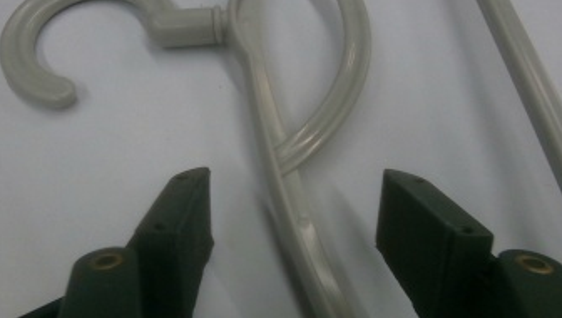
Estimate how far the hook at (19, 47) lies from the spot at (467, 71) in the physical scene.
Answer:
The distance is about 17.3 centimeters.
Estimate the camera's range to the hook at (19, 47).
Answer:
Roughly 12.9 centimeters.
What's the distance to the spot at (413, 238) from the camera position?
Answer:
Around 8.0 centimeters.
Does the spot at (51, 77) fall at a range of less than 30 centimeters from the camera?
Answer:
yes
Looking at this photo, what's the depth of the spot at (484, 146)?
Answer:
The camera is 13.7 centimeters from the spot at (484, 146).
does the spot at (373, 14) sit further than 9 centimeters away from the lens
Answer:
yes
